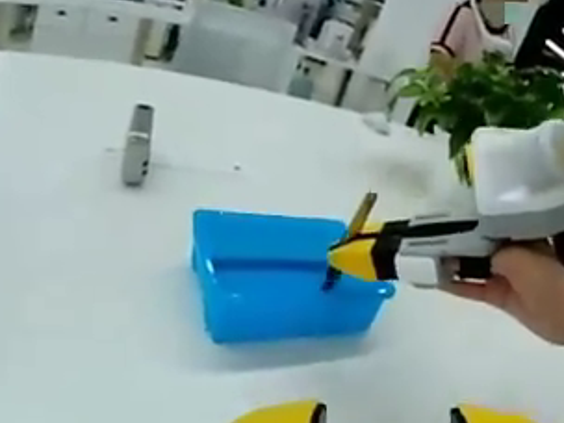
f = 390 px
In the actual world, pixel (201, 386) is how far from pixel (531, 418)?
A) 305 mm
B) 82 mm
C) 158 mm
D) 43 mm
A)
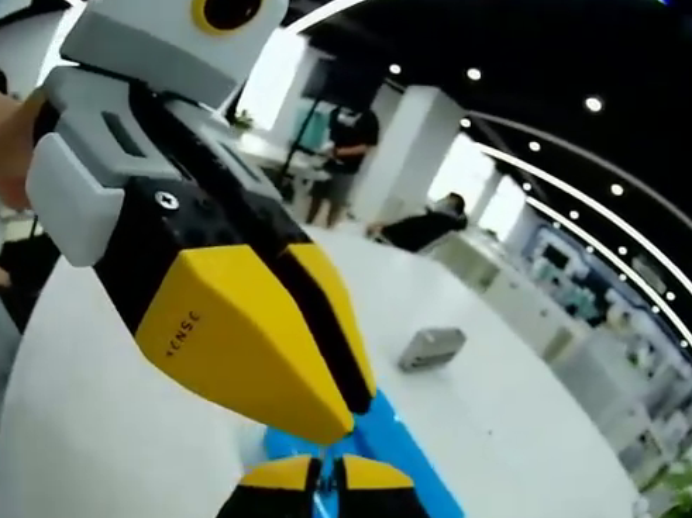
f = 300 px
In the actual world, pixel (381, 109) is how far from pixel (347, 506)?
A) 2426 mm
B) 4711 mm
B)
